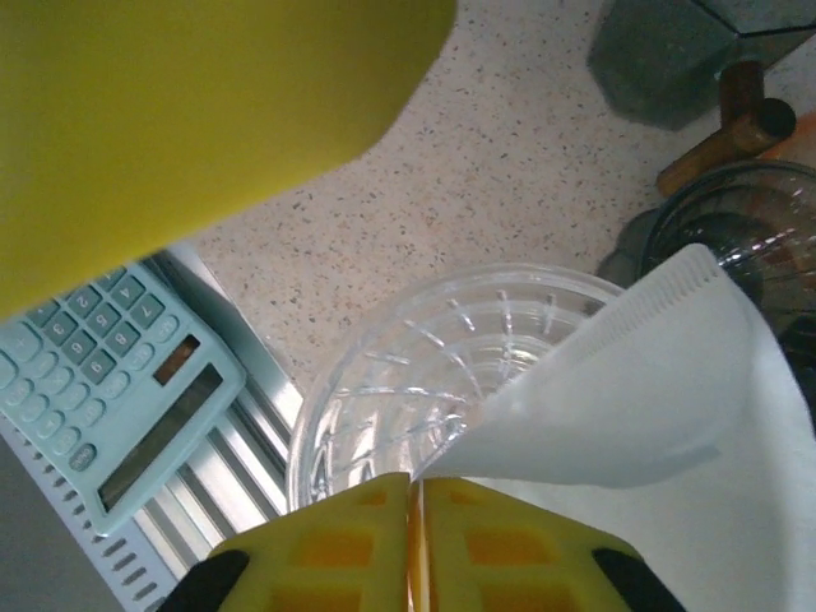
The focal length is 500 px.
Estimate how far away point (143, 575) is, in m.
0.31
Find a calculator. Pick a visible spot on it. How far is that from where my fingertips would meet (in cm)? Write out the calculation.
Where the fingertips would meet: pixel (417, 496), depth ≈ 9.3 cm
Calculator: pixel (117, 379), depth ≈ 28.7 cm
Ahead = object depth - fingertip depth = 28.7 - 9.3 = 19.4 cm
Right of the fingertips ≈ -17.1 cm
Down from the fingertips ≈ 0.5 cm
Straight-line distance = √(ahead² + right² + down²) = √(19.4² + (-17.1)² + 0.5²) = 25.9 cm
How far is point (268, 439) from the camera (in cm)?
30.9
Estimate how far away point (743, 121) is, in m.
0.21
